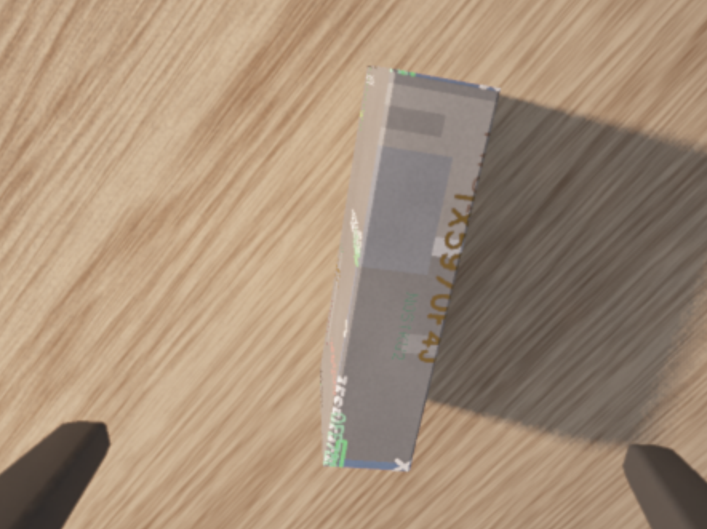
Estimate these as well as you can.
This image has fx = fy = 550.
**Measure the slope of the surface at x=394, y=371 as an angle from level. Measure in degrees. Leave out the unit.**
0

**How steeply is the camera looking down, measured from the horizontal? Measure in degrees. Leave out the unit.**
69

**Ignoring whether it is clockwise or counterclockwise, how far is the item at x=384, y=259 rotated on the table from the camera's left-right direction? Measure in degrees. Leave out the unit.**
81

